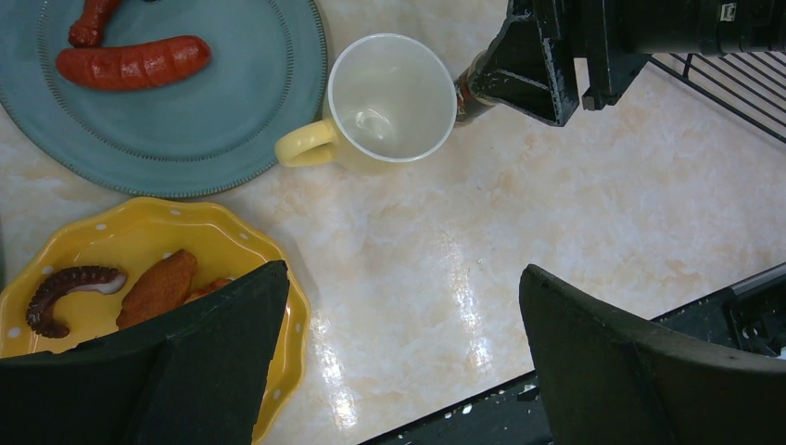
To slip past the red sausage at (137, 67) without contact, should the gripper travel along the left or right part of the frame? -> right
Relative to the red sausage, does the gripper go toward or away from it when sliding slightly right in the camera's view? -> away from
